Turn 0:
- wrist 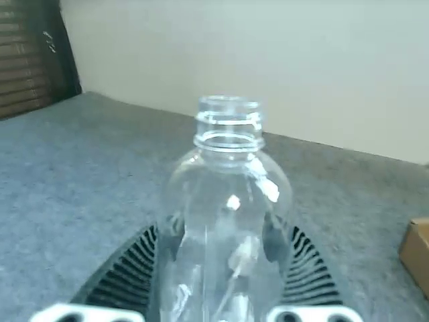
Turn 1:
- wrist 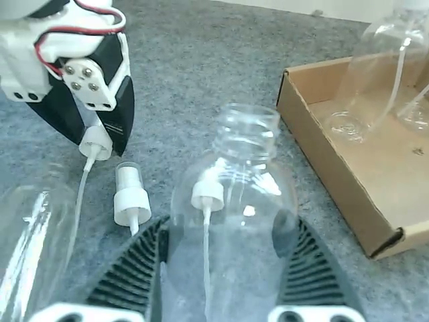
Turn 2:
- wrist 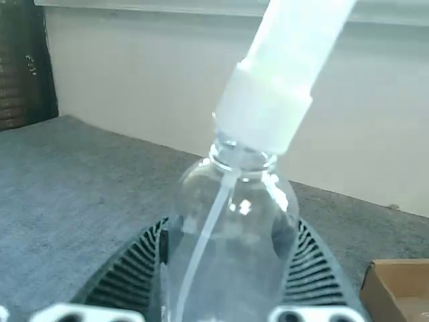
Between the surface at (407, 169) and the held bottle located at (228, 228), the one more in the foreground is the held bottle located at (228, 228).
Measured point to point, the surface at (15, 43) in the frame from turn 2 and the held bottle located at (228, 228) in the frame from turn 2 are seven hundred thirty-two millimetres apart.
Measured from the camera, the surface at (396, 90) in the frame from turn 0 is three hundred eighty-seven millimetres away.
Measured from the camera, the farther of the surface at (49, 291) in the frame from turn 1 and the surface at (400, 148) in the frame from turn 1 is the surface at (400, 148) in the frame from turn 1.
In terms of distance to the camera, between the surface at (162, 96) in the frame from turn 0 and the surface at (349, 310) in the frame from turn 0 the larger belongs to the surface at (162, 96) in the frame from turn 0.
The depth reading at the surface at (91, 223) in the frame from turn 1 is two hundred millimetres.
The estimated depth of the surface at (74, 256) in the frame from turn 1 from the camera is one hundred eighty-six millimetres.
